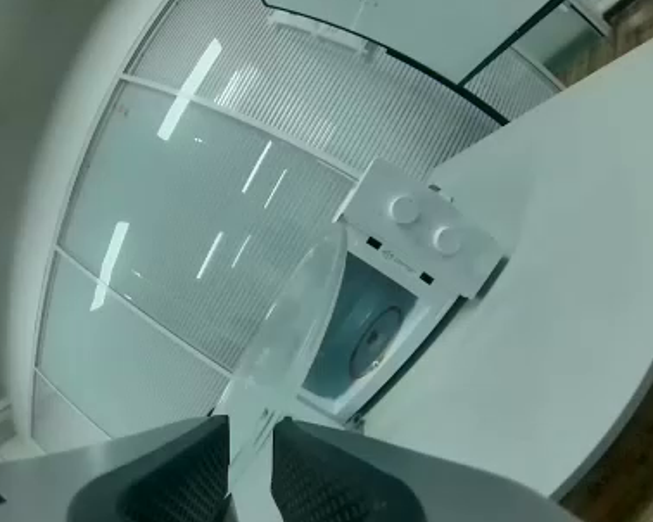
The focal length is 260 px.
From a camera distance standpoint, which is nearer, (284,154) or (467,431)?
(467,431)

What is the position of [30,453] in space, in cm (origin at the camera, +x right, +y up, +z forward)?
(-270.2, -186.0, 102.2)

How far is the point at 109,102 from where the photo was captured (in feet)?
3.271

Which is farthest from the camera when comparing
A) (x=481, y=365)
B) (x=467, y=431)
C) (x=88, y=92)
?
(x=88, y=92)

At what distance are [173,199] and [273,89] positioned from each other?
67.8 cm

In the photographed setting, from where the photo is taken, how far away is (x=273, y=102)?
105.3 cm

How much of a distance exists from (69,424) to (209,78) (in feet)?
8.296

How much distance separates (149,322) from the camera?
1.089m

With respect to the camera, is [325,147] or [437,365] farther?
[325,147]

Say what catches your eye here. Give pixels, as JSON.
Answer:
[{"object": "plate", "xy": [294, 324]}]

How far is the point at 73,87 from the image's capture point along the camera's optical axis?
3.196 feet

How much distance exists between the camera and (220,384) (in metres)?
1.129

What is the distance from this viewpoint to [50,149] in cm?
99.3

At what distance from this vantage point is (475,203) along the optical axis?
578 mm

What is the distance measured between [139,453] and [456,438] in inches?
13.24

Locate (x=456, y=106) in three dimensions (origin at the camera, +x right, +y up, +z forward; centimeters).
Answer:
(59.6, 66.8, 108.0)

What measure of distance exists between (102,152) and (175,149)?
18.68 inches

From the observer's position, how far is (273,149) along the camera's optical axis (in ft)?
3.512
